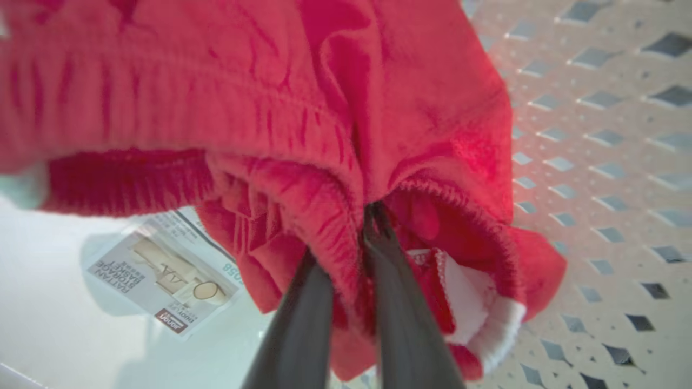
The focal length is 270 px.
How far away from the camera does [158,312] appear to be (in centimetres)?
14.0

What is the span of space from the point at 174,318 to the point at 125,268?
38 millimetres

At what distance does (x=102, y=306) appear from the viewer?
0.133m

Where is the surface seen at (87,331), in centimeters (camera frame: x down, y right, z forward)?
(7.8, -13.9, 13.4)

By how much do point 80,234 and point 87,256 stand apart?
0.011m

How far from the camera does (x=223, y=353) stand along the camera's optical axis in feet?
0.516

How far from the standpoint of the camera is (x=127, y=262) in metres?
0.133

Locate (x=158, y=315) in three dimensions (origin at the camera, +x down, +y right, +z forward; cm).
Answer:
(7.1, -10.3, 14.1)

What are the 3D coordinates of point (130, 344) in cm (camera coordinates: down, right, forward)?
(9.0, -12.2, 14.3)

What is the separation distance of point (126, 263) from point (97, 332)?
4.5 centimetres

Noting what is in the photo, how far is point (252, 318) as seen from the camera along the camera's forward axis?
0.517 feet

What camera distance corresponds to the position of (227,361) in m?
0.159

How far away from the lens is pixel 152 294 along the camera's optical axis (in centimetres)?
13.7

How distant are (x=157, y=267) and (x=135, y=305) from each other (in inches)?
1.04

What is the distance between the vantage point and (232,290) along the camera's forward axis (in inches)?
5.78

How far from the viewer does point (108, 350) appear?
140mm
